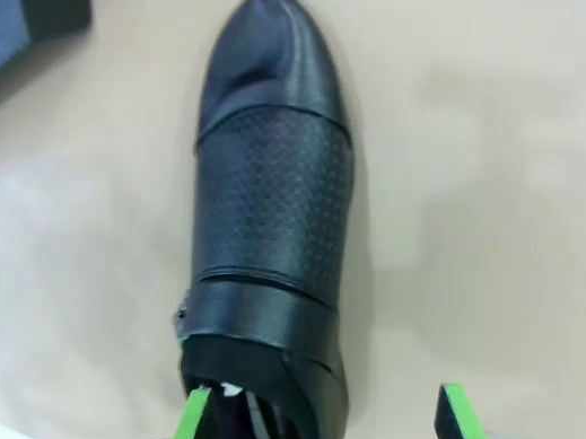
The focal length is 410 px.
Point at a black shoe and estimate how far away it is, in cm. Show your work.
Position in the image: (274, 177)
Endpoints: (193, 260), (341, 263)
Apparent size = √((341 - 193)² + (263 - 260)²) = 148 px
Actual size ≈ 6.5 cm
Depth = focal length · actual size / apparent size = 410 · 6.5 / 148 = 18.0 cm
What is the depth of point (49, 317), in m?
0.325
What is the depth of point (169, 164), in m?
0.238
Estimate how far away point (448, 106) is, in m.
0.187
